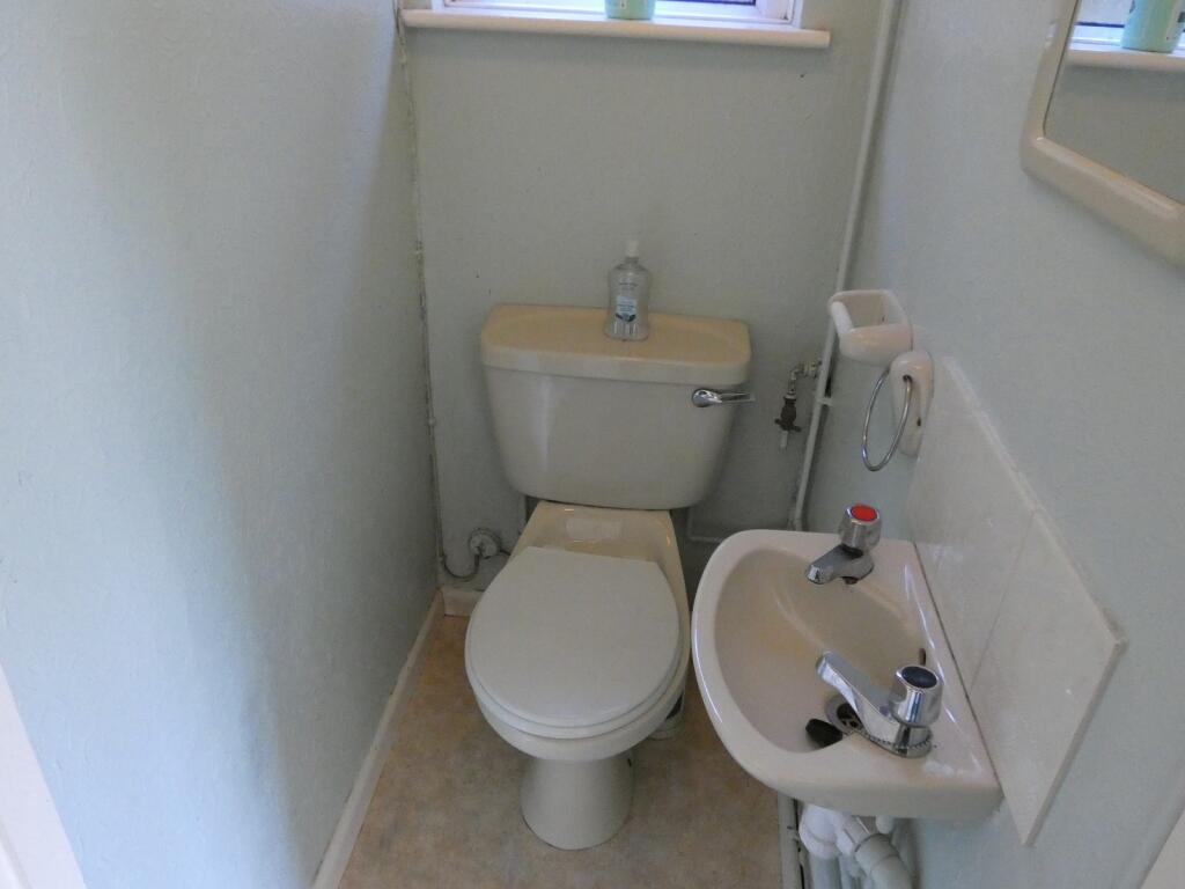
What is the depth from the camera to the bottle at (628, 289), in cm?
149.6
